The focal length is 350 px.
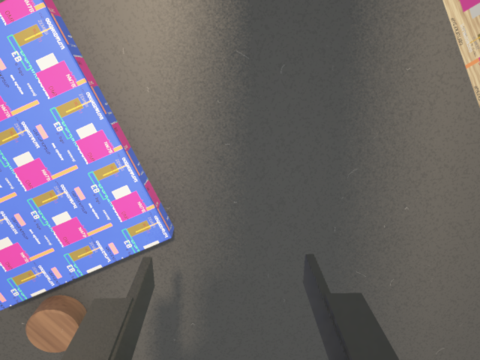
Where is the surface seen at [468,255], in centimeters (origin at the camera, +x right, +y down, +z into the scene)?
(21.7, 7.2, 32.9)

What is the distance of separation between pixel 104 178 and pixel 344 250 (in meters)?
0.216

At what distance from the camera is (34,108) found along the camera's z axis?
243 mm

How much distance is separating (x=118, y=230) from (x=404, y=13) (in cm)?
27.6

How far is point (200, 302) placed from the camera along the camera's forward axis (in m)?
0.323

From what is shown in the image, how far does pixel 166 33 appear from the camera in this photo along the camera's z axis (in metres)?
0.254

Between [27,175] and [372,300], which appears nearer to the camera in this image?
[27,175]

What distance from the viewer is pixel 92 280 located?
1.013 ft

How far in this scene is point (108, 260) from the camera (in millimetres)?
280

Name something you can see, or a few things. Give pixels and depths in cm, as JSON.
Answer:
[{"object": "cylinder", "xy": [55, 323], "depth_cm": 29.2}, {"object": "box", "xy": [62, 163], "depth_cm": 25.5}]

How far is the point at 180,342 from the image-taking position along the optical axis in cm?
33.4

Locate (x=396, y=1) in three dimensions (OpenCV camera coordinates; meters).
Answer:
(0.117, -0.133, 0.259)

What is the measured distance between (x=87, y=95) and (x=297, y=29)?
160 millimetres

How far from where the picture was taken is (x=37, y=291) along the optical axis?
0.284 meters

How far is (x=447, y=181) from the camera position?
305 mm

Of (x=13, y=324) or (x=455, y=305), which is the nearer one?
(x=13, y=324)

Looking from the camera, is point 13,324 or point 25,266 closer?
point 25,266

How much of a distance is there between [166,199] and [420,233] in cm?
23.1
